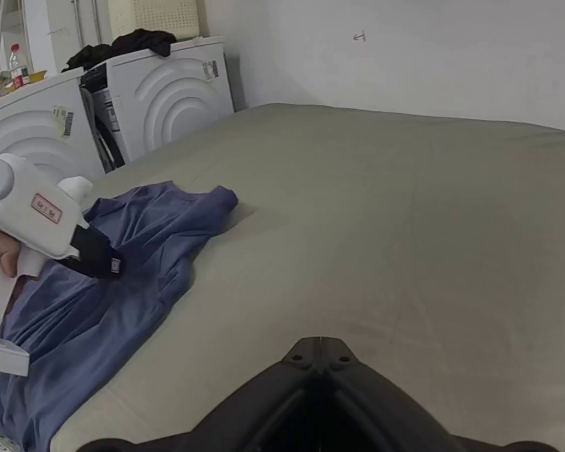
Of pixel x=365, y=128 and pixel x=373, y=384, the lower depth value goes to pixel x=373, y=384.
The straight-line distance between pixel x=510, y=204 and pixel x=286, y=71 is 110.7 cm.
In this image, the depth of pixel x=211, y=356 is roughly 26.4 cm.
Relative to the camera, pixel x=510, y=204 sits at a depth of 36.0 cm.
From the lens, pixel x=286, y=71 is about 120.8 cm away.
